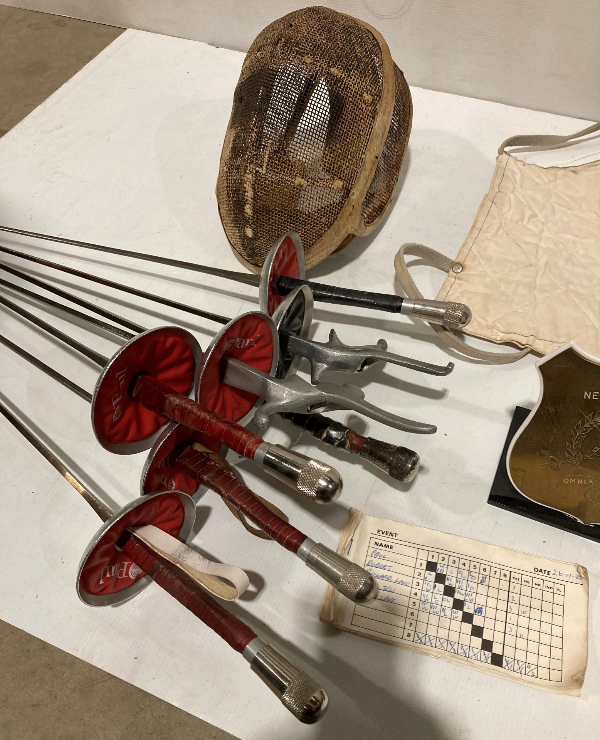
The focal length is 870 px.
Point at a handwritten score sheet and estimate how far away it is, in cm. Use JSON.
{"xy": [468, 602], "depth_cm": 74.9}
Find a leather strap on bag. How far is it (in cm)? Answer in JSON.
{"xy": [436, 328], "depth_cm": 88.9}
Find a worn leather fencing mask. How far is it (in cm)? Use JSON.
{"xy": [312, 136], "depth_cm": 84.2}
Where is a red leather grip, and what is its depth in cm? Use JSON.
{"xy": [189, 594], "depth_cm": 66.0}
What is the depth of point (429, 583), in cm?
76.2
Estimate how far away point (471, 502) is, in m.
0.805
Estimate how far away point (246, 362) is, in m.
0.758
